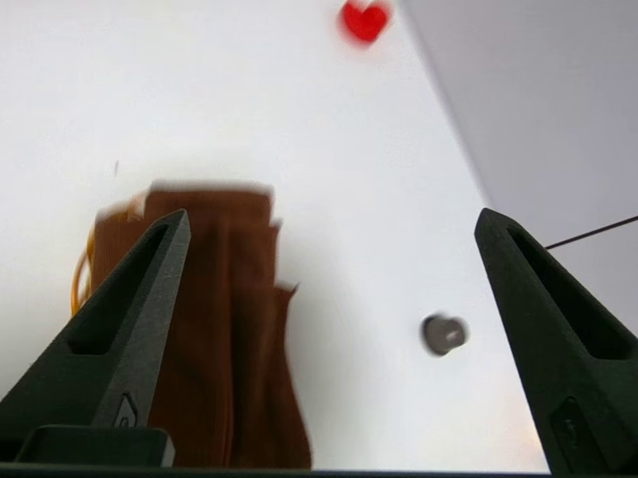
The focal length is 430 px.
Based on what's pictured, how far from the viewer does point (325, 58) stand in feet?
1.608

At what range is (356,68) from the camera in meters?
0.510

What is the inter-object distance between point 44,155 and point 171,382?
0.192 metres

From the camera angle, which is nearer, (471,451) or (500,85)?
(471,451)

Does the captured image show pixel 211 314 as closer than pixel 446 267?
Yes

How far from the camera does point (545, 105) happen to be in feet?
1.422

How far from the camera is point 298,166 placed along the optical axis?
41.2cm

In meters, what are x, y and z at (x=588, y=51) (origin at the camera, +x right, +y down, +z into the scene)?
(0.240, -0.168, 0.398)

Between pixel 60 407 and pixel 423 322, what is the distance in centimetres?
38.4

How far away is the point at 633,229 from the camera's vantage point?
39.2 centimetres

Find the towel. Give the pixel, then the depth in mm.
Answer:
[228, 318], 244 mm

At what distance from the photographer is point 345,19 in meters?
0.510

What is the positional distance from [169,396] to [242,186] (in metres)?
0.196

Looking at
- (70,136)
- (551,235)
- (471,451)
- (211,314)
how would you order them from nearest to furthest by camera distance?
(211,314), (70,136), (471,451), (551,235)

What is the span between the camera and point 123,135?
331 millimetres

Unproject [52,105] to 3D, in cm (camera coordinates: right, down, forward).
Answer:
(-20.0, -10.0, 31.1)

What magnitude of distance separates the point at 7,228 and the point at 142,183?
0.094 m

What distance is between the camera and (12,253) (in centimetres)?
25.9

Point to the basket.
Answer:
(82, 279)
